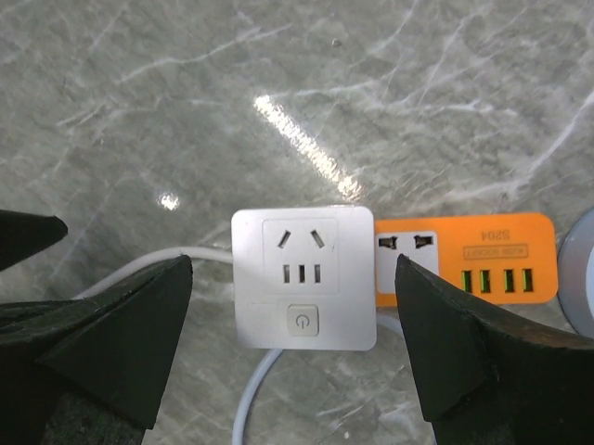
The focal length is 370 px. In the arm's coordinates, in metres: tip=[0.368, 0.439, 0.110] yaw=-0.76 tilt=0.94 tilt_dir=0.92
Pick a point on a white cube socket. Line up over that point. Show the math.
White cube socket: pixel (303, 268)
Spot straight below the gripper: (290, 265)
Offset right in the image ≈ 0.005 m
Offset up in the image ≈ -0.001 m
Image right, in the arm's axes = (cos(yaw), sin(yaw)) = (cos(-0.76), sin(-0.76)) = (0.725, -0.689)
Image up, in the arm's axes = (-sin(yaw), cos(yaw)) = (0.689, 0.725)
Move = offset right × image right + offset up × image up = 0.005 × (0.725, -0.689) + (-0.001) × (0.689, 0.725) = (0.003, -0.004) m
New position = tip + move = (0.368, 0.439) + (0.003, -0.004) = (0.371, 0.435) m
Distance to move = √(0.003² + (-0.004)²) = 0.005 m
Lined up already (within 0.02 m)? 0.005 < 0.02, so yes
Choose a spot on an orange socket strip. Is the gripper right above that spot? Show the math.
Orange socket strip: pixel (497, 257)
Spot straight below the gripper: (290, 265)
Offset right in the image ≈ 0.102 m
Offset up in the image ≈ 0.002 m
Image right, in the arm's axes = (cos(yaw), sin(yaw)) = (cos(-0.76), sin(-0.76)) = (0.725, -0.689)
Image up, in the arm's axes = (-sin(yaw), cos(yaw)) = (0.689, 0.725)
Move = offset right × image right + offset up × image up = 0.102 × (0.725, -0.689) + 0.002 × (0.689, 0.725) = (0.075, -0.069) m
New position = tip + move = (0.368, 0.439) + (0.075, -0.069) = (0.443, 0.370) m
Distance to move = √(0.075² + (-0.069)²) = 0.102 m
Lined up (within 0.02 m)? 0.102 ≥ 0.02, so no
